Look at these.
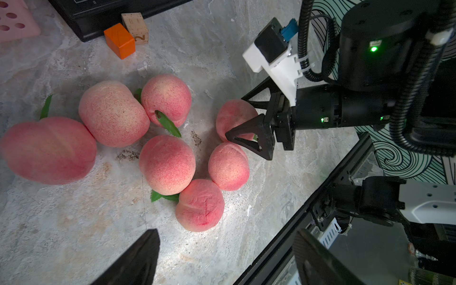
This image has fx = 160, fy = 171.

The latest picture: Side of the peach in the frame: left.
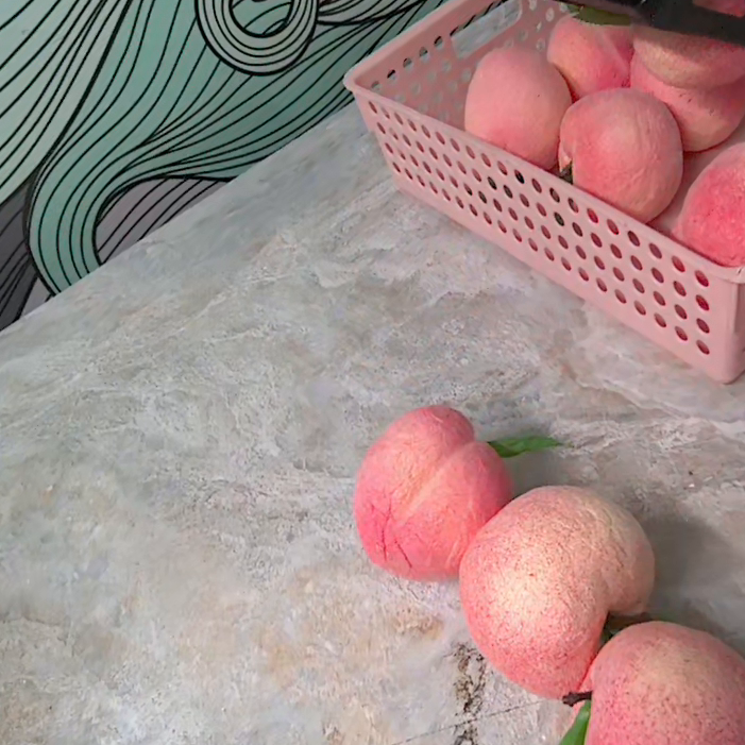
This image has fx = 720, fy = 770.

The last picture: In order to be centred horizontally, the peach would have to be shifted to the left.
